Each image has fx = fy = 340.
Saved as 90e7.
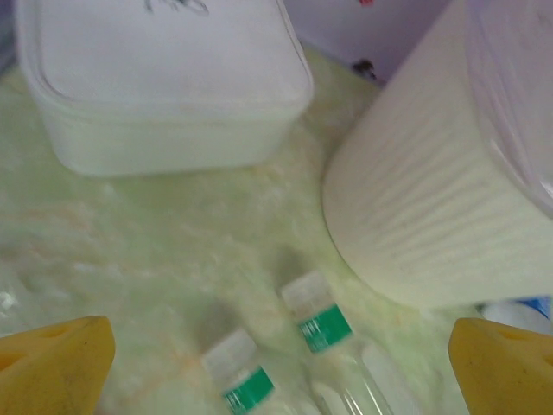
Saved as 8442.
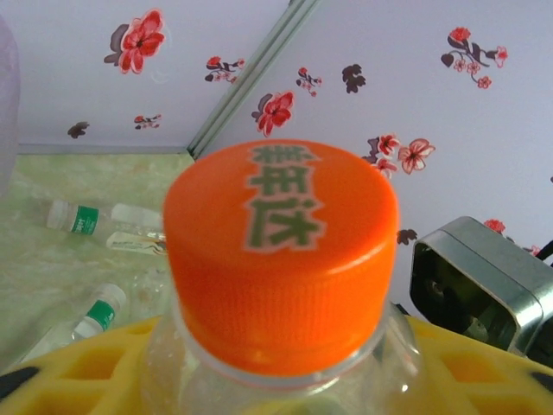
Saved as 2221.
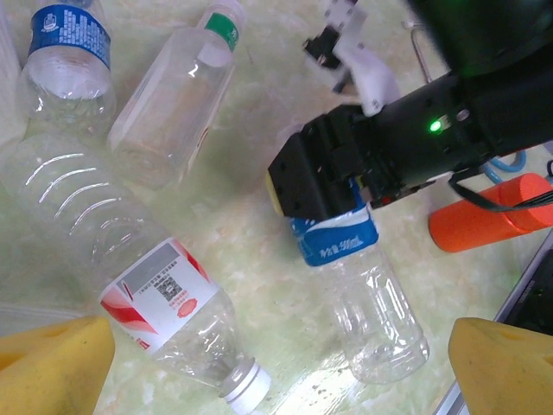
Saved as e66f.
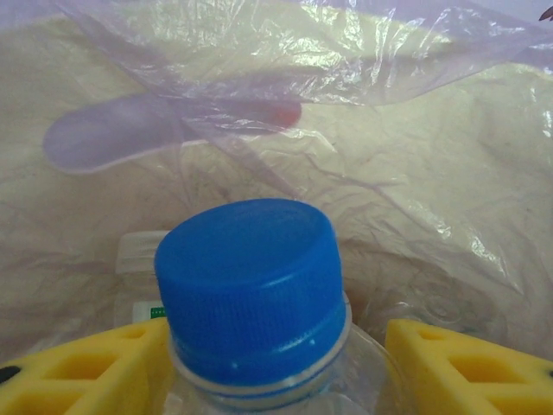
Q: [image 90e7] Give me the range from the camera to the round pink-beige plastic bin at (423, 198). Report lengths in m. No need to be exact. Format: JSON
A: {"result_m": 0.23}
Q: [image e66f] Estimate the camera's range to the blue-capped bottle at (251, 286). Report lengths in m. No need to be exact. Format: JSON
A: {"result_m": 0.06}
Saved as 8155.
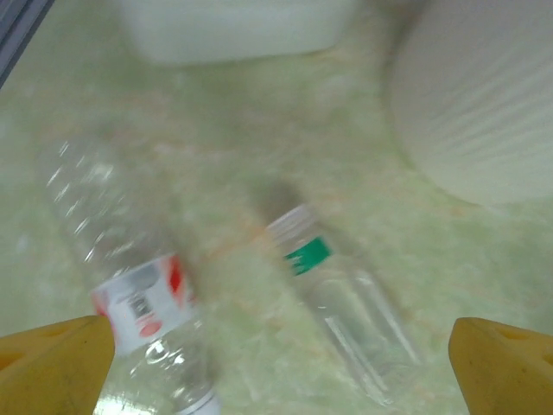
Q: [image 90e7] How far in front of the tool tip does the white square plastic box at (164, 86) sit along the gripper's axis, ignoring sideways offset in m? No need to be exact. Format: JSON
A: {"result_m": 0.20}
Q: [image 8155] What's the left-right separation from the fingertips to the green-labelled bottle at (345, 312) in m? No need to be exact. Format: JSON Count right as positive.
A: {"right_m": 0.06}
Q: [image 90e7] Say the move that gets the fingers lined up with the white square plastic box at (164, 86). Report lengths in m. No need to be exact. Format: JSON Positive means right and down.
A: {"right_m": -0.09, "down_m": -0.03}
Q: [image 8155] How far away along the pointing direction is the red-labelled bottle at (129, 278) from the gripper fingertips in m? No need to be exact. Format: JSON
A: {"result_m": 0.11}
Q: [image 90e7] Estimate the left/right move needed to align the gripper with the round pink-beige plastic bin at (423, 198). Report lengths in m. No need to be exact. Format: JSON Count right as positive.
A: {"right_m": 0.10}
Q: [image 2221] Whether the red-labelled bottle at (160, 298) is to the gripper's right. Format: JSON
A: {"result": false}
